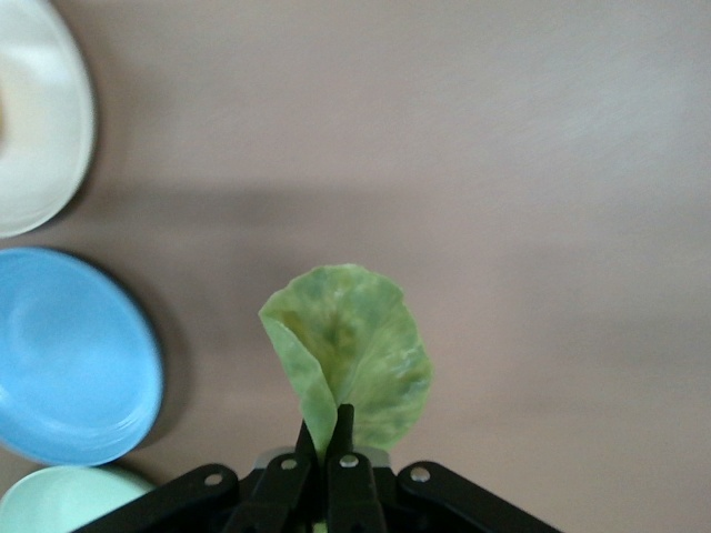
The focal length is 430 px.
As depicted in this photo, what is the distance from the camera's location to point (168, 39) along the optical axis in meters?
0.30

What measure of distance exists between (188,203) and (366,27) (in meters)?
0.18

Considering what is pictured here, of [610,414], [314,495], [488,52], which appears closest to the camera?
[314,495]

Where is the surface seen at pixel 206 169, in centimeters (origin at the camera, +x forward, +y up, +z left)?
(31.7, 7.3, 11.3)

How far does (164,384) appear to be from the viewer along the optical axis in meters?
0.37

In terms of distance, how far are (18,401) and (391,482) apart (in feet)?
1.39

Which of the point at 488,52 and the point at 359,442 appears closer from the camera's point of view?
the point at 359,442

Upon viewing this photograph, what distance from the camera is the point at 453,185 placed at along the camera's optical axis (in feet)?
0.98

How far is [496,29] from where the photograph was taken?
27.1 cm

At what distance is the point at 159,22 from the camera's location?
0.968ft

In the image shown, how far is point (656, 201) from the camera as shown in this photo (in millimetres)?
284

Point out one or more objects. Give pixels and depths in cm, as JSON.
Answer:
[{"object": "leaf", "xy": [353, 343], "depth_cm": 15.6}]

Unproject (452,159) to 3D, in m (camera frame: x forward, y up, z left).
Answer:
(0.294, 0.075, -0.065)

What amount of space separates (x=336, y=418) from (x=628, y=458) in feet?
1.01

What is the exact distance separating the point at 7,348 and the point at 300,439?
0.38 m

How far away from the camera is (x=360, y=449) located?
136 mm

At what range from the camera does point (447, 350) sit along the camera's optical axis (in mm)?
329

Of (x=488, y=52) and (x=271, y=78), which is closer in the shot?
(x=488, y=52)
